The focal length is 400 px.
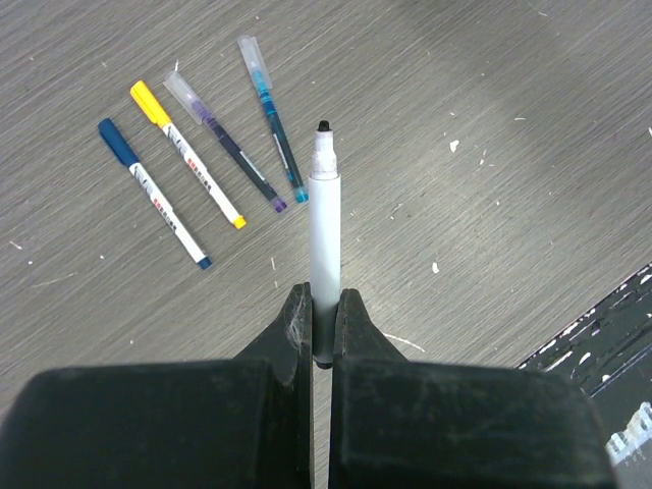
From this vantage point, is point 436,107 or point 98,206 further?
point 436,107

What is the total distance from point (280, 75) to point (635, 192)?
0.33 m

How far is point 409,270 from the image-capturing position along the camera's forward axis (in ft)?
1.12

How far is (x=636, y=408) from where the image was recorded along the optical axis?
0.35 meters

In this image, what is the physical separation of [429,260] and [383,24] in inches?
8.03

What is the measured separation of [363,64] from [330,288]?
273 millimetres

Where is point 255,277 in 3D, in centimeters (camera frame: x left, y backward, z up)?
(5.9, -33.0, -2.6)

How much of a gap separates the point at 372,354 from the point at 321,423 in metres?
0.29

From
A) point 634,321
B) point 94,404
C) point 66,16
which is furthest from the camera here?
point 634,321

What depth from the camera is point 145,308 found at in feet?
1.06

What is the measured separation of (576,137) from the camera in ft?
1.15

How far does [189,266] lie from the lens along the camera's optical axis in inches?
12.83

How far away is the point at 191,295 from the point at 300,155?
0.15 m

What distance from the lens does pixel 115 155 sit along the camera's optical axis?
31.6 cm

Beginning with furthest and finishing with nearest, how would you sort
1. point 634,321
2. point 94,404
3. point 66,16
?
point 634,321 > point 66,16 > point 94,404

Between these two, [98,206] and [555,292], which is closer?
[98,206]

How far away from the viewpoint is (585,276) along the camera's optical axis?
353mm

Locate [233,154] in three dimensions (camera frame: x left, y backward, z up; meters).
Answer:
(0.074, -0.321, 0.074)

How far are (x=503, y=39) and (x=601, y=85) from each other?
3.87 inches

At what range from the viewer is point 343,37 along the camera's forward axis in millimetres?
334

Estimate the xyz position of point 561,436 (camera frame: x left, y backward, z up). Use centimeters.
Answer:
(-2.1, -3.5, -1.7)

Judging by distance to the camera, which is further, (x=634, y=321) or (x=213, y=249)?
(x=634, y=321)

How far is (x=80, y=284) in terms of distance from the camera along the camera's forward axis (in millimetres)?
319
